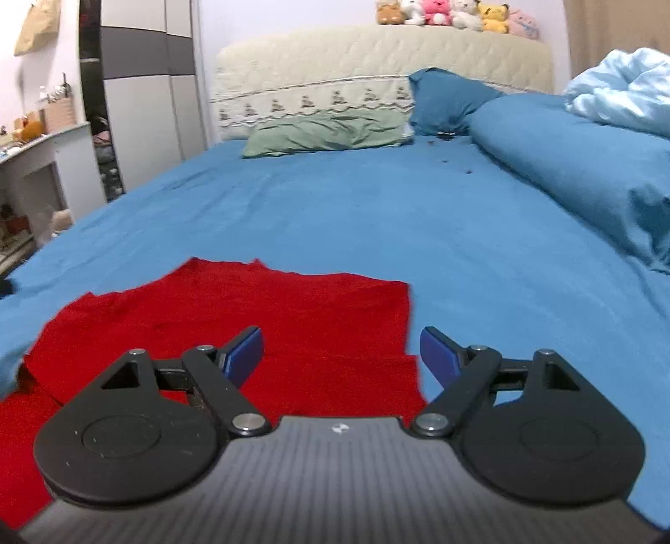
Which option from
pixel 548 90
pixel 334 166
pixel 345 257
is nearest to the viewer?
pixel 345 257

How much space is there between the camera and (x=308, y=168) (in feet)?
2.988

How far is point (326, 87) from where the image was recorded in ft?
4.348

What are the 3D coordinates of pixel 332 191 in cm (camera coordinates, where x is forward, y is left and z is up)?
(69.2, 1.7, 17.3)

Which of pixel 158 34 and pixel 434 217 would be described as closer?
pixel 434 217

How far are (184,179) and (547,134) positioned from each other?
1.070m

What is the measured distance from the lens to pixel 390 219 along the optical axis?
52.4cm

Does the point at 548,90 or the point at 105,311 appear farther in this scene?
the point at 548,90

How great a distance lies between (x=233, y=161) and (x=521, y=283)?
1.063 metres

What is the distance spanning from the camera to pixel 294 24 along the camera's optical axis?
1.211 m

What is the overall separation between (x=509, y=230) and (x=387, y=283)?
23.9 centimetres

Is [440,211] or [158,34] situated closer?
[440,211]

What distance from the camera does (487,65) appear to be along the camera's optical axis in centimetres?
123.8

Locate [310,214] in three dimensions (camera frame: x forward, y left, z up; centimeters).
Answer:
(58.9, 5.6, 10.4)

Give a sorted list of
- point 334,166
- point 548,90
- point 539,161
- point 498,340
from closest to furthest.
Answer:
point 498,340
point 539,161
point 334,166
point 548,90

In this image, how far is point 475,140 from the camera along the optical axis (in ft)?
3.180

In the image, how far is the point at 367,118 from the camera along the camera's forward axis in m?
1.114

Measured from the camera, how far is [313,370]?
0.246m

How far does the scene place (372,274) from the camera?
1.254ft

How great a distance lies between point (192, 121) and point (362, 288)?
1.465 metres

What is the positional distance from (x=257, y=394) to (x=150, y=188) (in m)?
1.042

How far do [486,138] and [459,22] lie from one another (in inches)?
40.34

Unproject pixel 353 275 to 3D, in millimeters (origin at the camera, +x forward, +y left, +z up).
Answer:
(371, -15, -8)
